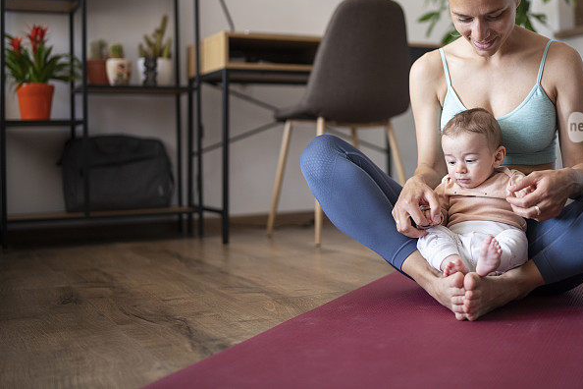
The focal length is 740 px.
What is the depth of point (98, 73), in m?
3.277
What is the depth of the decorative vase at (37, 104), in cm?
310.5
